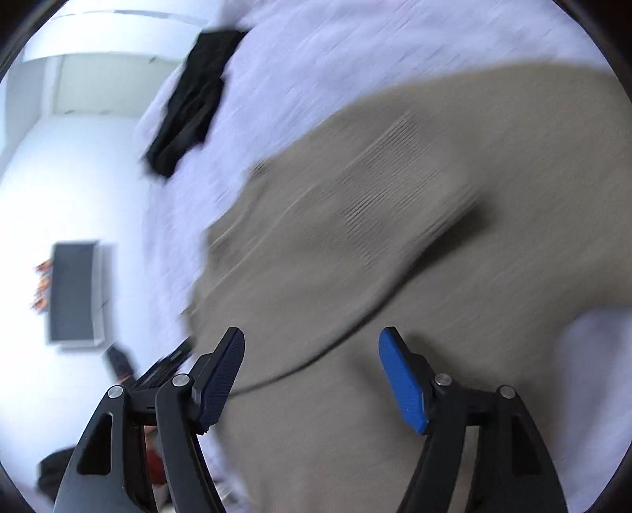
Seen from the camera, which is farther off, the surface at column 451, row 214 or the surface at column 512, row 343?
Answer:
It's the surface at column 451, row 214.
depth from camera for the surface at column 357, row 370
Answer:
The surface at column 357, row 370 sits about 130 millimetres away.
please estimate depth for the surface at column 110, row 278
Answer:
1252 millimetres, roughly.
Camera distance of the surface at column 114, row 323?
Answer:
Around 1169 millimetres.
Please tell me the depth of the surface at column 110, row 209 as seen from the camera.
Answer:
Roughly 1398 millimetres from the viewpoint.
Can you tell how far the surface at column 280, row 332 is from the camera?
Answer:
Estimated at 177 millimetres.
